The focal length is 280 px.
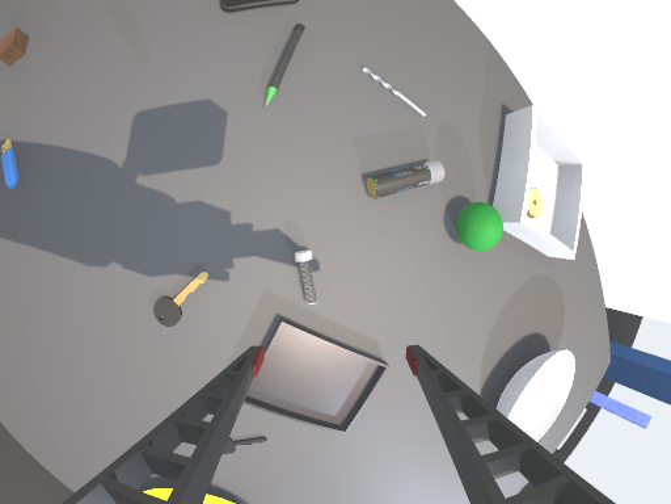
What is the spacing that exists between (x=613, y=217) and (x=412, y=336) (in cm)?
55.4

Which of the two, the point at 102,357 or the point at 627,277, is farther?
the point at 627,277

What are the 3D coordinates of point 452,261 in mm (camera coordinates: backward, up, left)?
(-244, -9, -108)

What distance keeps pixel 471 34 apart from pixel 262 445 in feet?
1.60

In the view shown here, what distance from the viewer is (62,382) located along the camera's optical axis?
155 millimetres

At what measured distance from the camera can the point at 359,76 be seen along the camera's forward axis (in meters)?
0.21

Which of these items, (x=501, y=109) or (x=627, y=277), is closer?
(x=501, y=109)

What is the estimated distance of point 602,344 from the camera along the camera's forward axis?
0.39 meters

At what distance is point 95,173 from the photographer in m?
0.16

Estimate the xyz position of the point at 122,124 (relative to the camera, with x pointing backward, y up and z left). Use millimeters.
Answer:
(-160, 100, 166)

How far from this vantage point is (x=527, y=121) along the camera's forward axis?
220 millimetres

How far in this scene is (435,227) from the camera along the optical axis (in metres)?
0.24

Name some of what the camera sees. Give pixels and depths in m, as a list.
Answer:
- tray [313, 378]: 0.215 m
- bolt [307, 274]: 0.200 m
- ball [479, 226]: 0.206 m
- battery [404, 179]: 0.204 m
- pen [283, 62]: 0.182 m
- key [173, 305]: 0.181 m

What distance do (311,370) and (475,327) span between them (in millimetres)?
171

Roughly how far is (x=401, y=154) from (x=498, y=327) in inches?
8.44

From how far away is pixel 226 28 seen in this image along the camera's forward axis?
172 mm

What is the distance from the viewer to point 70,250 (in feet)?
0.51

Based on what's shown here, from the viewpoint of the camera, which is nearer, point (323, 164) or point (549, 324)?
point (323, 164)
